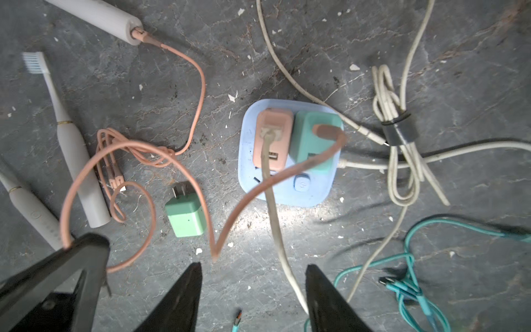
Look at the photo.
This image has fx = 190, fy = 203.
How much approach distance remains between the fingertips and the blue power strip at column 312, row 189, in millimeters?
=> 94 mm
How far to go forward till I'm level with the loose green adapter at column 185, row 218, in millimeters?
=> 112 mm
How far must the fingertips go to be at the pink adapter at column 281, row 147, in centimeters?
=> 7.7 cm
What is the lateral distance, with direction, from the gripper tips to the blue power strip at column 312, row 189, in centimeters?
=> 5.5 cm to the right
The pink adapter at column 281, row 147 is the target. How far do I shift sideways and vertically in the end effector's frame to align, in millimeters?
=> 18 mm to the right, then 39 mm up
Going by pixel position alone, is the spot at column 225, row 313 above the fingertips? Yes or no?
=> no
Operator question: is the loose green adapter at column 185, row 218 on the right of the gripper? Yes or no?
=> no
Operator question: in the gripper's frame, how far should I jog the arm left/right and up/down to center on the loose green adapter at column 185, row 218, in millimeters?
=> 86 mm to the left, then 65 mm down
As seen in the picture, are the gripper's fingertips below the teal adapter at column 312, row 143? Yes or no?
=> yes
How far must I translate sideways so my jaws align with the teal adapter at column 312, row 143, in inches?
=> 1.6 in to the right
